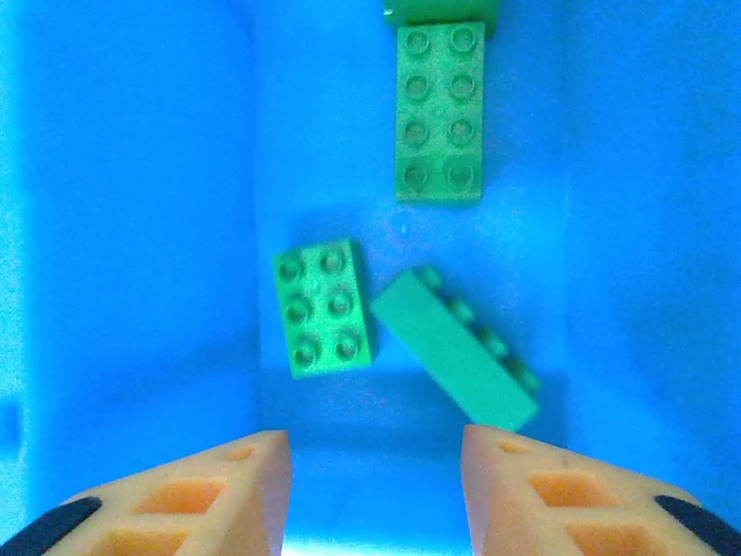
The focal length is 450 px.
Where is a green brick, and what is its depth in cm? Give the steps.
Pixel: (322, 307)
Edges: (313, 246), (334, 370)
Size in pixels = √((334 - 313)² + (370 - 246)²) = 126 px
Actual size ≈ 4.6 cm
Distance = focal length · actual size / size in pixels = 450 · 4.6 / 126 = 16.4 cm
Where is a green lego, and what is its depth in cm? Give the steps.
Pixel: (490, 382)
Edges: (394, 283), (526, 422)
Size in pixels = √((526 - 394)² + (422 - 283)²) = 192 px
Actual size ≈ 6.2 cm
Distance = focal length · actual size / size in pixels = 450 · 6.2 / 192 = 14.5 cm
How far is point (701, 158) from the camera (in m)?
0.082
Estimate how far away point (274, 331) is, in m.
0.192
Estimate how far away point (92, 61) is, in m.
0.107
